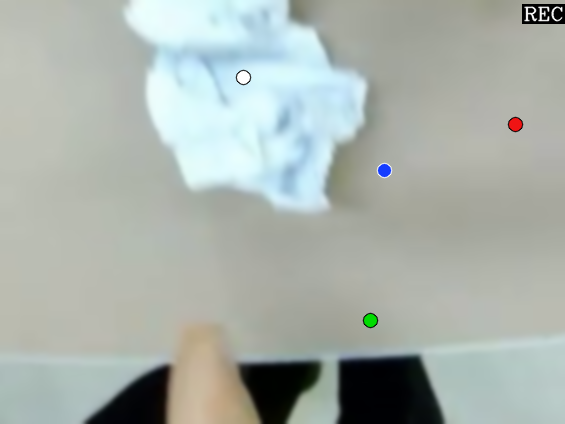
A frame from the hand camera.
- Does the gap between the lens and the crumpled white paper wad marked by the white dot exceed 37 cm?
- nope
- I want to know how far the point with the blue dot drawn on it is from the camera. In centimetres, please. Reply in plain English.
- The z-distance from the camera to the point with the blue dot drawn on it is 19.9 cm.
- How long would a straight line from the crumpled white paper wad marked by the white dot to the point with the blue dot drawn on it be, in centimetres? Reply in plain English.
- The distance separating the crumpled white paper wad marked by the white dot and the point with the blue dot drawn on it is roughly 4.9 cm.
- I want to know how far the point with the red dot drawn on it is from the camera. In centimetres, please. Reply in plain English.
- The z-distance from the camera to the point with the red dot drawn on it is 19.0 cm.
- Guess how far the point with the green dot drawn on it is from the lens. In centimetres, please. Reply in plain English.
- The image puts the point with the green dot drawn on it at a depth of 20.6 cm.
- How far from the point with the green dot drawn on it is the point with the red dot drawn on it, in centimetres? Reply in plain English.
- The estimated distance from the point with the green dot drawn on it to the point with the red dot drawn on it is 6.8 cm.
